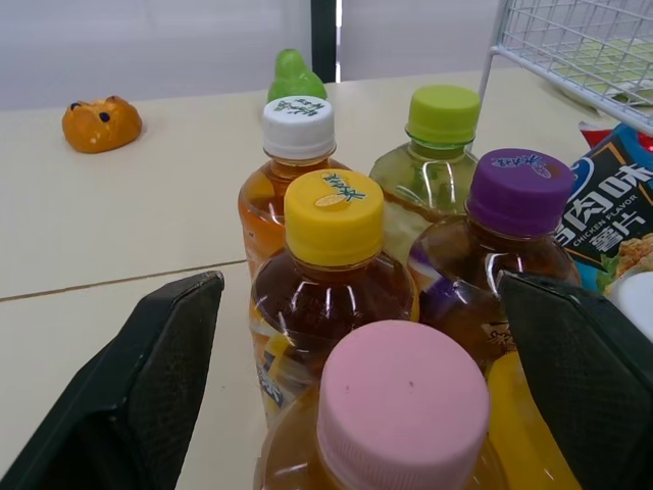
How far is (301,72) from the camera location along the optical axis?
0.492 m

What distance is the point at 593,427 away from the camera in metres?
0.067

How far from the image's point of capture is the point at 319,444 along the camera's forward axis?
0.246ft

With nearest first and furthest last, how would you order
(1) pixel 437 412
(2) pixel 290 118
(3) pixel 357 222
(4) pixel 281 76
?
(1) pixel 437 412 < (3) pixel 357 222 < (2) pixel 290 118 < (4) pixel 281 76

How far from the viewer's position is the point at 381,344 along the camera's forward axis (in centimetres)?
7.5

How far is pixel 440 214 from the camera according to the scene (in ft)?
0.586

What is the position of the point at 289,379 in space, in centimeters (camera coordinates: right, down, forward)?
(-1.3, 4.4, 13.2)

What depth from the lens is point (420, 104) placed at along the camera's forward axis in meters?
0.158

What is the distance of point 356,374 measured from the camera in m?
0.070

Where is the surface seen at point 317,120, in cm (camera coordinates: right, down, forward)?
(-0.4, -4.7, 15.1)

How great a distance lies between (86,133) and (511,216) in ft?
1.597

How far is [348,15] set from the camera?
2.383 ft

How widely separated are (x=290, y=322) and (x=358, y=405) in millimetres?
58

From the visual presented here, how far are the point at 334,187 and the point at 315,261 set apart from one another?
0.022 m

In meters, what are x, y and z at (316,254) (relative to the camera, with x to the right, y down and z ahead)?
(-0.003, 0.003, 0.112)

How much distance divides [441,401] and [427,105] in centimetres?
12.3

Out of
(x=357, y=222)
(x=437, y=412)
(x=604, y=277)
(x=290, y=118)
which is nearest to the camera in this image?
(x=437, y=412)

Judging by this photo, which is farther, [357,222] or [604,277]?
[604,277]

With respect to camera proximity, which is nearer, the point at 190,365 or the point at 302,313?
the point at 190,365

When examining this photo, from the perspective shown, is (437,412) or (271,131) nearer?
(437,412)

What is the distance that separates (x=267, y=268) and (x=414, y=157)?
0.089 m

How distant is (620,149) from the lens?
24.2 centimetres

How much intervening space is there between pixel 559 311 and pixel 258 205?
0.126 meters
